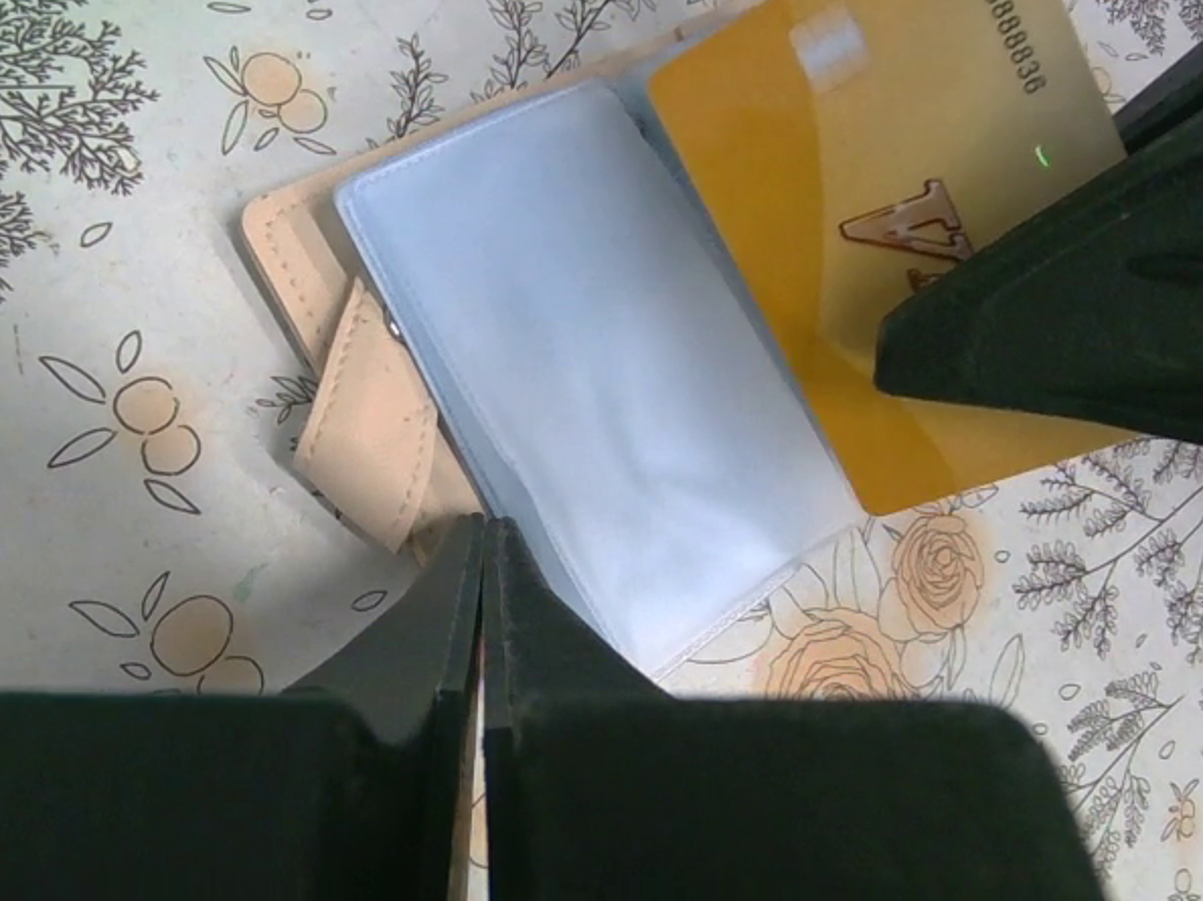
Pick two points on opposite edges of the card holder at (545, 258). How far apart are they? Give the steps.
True span ≈ 10.3 cm
Edges: (470, 124), (730, 614)
Apparent span = √((730 − 470)² + (614 − 124)²) = 555 px
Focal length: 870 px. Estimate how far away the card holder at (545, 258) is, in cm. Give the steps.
Distance from the camera = focal length × true span / apparent span = 870 × 10.3 / 555 = 16.1 cm
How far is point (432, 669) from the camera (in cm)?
8.4
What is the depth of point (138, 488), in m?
0.136
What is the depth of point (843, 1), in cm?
12.6
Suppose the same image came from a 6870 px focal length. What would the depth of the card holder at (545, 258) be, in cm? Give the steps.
Distance from the camera = focal length × true span / apparent span = 6870 × 10.3 / 555 = 127.5 cm
